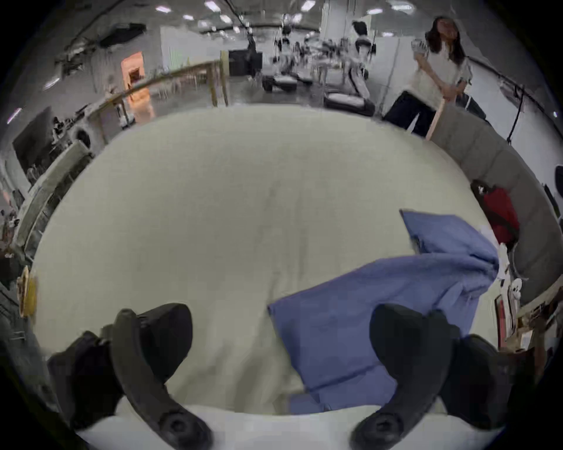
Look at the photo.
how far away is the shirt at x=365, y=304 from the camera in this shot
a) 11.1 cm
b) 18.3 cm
b
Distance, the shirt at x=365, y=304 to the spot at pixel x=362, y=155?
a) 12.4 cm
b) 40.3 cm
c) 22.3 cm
b
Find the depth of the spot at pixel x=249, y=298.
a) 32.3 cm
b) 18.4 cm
b
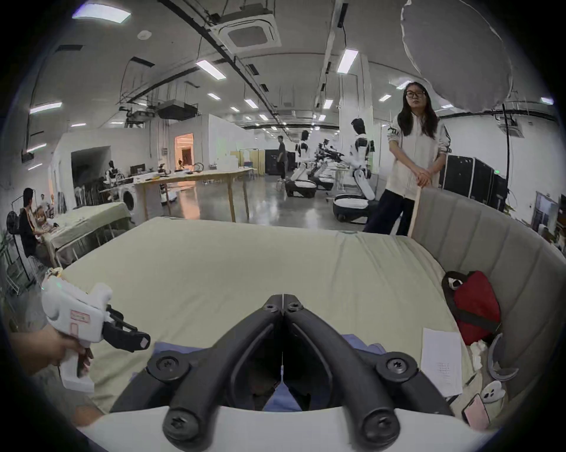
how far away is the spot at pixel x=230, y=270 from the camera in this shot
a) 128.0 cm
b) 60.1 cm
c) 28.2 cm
b
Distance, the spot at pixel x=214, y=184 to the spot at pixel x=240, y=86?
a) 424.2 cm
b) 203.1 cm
a
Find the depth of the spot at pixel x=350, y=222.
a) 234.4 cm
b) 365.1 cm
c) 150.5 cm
a
